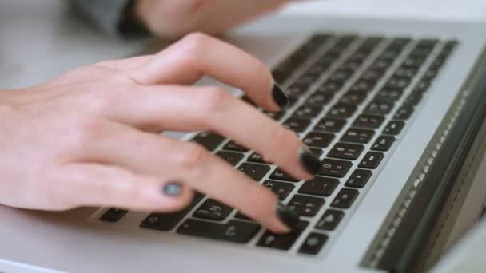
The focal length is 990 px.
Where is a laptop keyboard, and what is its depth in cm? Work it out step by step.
Position in the image: (335, 130)
Edges: (210, 238), (438, 39)
Span in pixels = sqrt((438 - 210)^2 + (238 - 39)^2) = 303 px
True span ≈ 18.0 cm
Depth = focal length * true span / span in pixels = 990 * 18.0 / 303 = 58.8 cm
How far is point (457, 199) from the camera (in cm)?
51.3
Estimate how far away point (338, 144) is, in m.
0.562
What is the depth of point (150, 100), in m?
0.478
